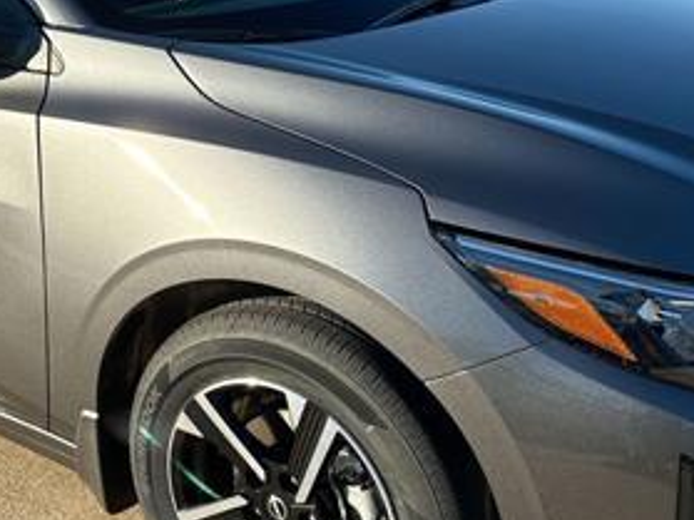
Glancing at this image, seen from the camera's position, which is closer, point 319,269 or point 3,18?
point 319,269

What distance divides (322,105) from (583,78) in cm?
53

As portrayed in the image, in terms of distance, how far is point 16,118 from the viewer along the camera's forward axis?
253 centimetres

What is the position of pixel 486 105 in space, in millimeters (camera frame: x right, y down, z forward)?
(234, -262, 2284)

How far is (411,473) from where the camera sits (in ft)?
7.08

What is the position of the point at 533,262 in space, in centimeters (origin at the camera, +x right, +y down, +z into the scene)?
(28, 0, 203)

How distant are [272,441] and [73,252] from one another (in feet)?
1.73

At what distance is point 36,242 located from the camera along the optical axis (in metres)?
2.53

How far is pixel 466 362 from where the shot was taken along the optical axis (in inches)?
80.5

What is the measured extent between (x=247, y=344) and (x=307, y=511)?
1.11 feet

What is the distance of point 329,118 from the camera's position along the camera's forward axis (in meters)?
2.26

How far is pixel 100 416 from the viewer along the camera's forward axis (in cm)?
260

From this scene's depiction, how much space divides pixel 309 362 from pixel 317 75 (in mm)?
515

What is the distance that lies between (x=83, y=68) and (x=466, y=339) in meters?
0.95

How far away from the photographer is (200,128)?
7.61 feet

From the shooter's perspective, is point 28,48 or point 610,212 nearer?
point 610,212

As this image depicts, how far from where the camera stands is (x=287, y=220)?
219 centimetres

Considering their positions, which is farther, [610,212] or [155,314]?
[155,314]

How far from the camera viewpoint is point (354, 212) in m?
2.14

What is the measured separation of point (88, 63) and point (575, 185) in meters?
0.97

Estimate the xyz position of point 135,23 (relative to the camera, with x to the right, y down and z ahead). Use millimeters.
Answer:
(-424, -474, 2600)
